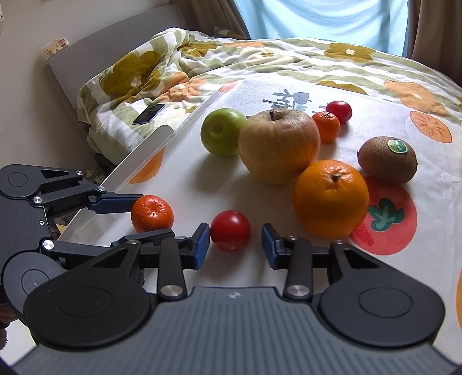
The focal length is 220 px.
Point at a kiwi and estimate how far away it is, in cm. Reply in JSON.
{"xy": [395, 167], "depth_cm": 15.3}
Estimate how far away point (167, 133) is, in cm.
24.5
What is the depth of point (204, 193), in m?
0.208
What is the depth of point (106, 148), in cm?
75.6
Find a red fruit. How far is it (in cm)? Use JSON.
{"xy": [230, 228], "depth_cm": 14.9}
